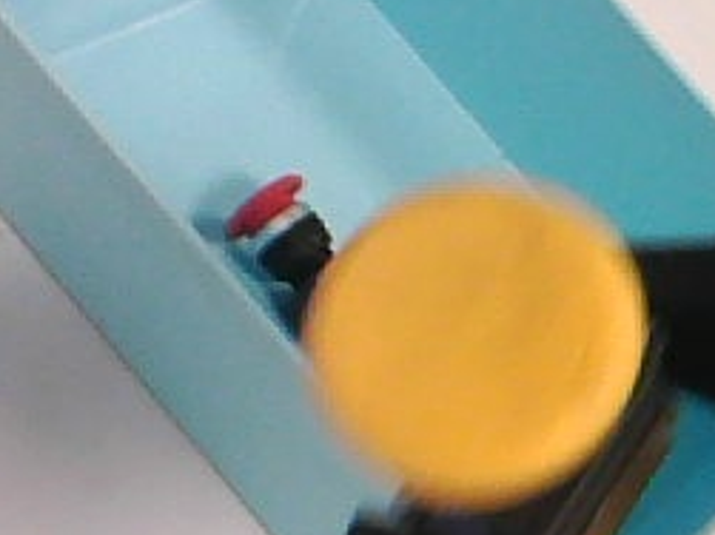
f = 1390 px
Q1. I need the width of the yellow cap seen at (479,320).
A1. 4.0 centimetres

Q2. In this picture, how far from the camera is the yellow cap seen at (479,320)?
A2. 16.8 centimetres

